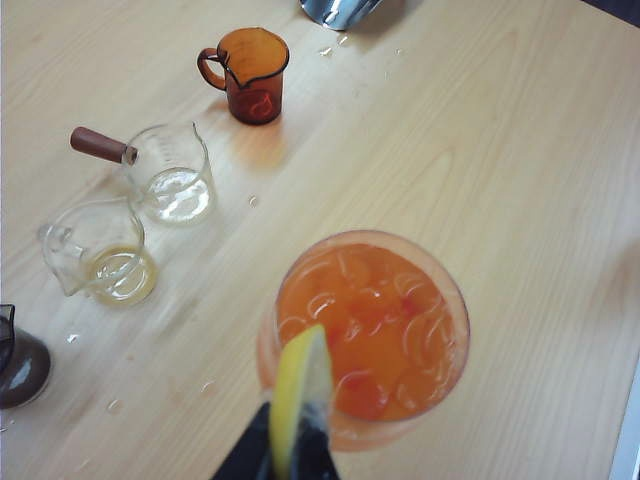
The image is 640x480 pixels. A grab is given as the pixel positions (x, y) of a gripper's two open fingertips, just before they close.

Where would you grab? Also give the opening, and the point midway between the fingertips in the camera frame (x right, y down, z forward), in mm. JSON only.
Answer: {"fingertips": [[207, 79], [299, 82]], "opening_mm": 81, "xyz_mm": [-66, -144, 407]}

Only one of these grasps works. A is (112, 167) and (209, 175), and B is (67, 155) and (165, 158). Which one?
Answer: B

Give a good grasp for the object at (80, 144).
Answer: [[105, 182], [124, 141]]

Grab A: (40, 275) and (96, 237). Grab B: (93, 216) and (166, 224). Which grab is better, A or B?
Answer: A

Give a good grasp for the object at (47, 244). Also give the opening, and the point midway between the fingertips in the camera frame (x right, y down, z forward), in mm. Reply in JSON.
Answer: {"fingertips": [[37, 263], [95, 260]], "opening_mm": 37, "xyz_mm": [-182, 14, 317]}

